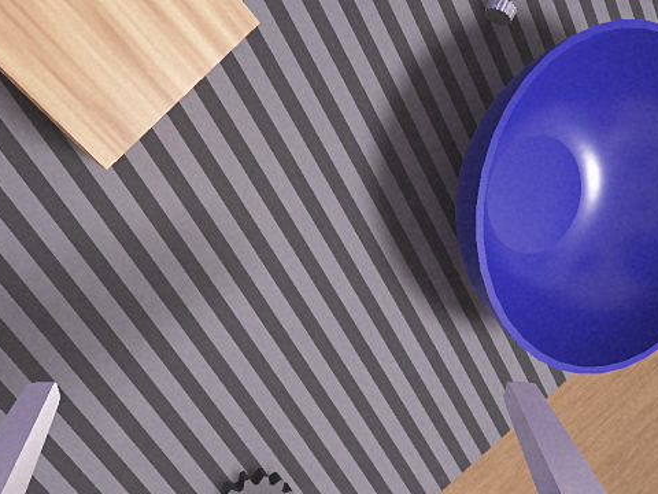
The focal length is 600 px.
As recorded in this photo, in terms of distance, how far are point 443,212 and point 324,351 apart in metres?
0.08

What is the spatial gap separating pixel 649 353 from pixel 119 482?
0.22 metres

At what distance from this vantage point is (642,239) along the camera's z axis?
290mm

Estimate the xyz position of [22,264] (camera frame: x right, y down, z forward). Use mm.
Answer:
(-105, 6, 200)

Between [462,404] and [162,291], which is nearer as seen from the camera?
[162,291]

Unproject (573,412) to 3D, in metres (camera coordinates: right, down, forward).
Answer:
(0.504, 0.341, 1.276)

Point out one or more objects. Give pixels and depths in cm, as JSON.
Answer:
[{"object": "cube", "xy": [102, 58], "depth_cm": 14.8}, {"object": "bowl", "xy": [599, 196], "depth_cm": 29.6}]

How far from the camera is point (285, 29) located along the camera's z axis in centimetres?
22.5

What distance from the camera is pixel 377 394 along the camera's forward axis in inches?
10.59

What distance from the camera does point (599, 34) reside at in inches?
8.94

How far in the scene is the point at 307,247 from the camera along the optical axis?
243 mm

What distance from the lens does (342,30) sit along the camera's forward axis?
0.769ft

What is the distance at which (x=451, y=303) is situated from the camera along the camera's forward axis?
278mm

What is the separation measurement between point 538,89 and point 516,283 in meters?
0.09

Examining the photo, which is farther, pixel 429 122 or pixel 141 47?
pixel 429 122

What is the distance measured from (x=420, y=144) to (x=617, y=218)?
0.11 meters

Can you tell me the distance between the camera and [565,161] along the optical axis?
286 mm
